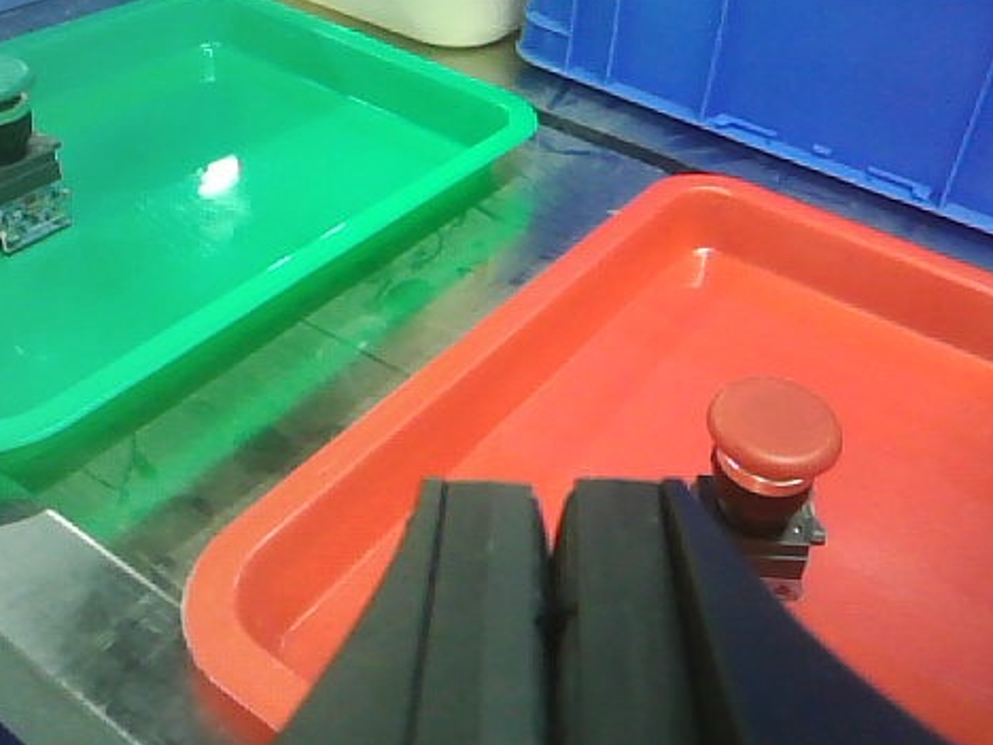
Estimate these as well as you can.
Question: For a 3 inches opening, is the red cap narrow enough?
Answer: Yes.

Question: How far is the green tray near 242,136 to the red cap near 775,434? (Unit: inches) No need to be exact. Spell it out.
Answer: Fourteen inches.

